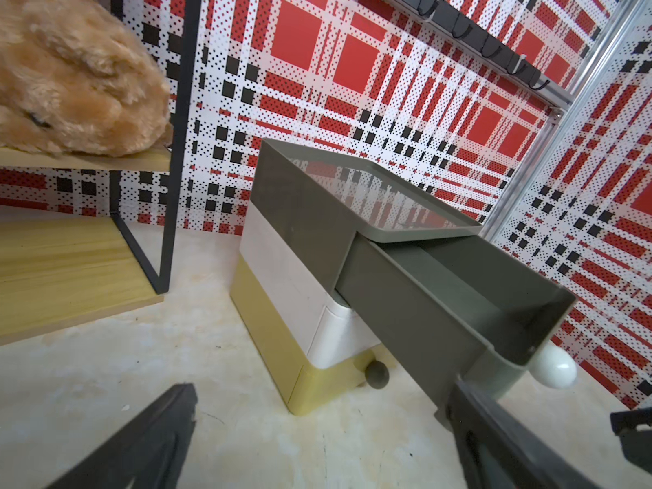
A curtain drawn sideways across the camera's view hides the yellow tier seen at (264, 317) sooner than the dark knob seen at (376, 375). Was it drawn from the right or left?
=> Left.
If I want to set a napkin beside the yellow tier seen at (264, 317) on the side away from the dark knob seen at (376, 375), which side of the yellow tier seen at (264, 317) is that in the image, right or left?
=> Left.
